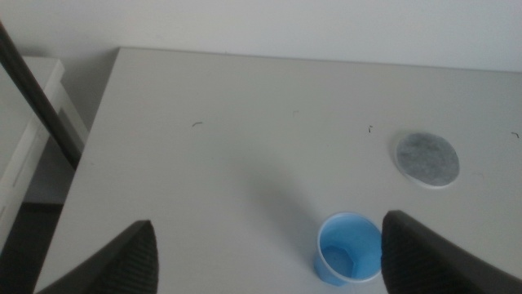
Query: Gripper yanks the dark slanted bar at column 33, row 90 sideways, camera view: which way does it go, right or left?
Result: right
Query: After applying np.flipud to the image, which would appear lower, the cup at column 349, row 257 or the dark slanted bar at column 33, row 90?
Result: the dark slanted bar
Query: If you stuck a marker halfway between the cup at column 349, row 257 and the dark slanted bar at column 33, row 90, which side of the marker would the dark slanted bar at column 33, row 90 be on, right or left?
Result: left
